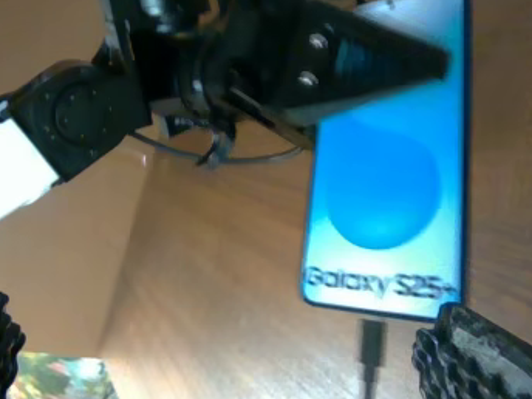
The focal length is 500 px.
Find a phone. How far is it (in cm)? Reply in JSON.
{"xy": [388, 197], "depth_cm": 22.5}
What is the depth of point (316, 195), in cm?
25.1
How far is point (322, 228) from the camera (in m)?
0.242
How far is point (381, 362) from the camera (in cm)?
37.3
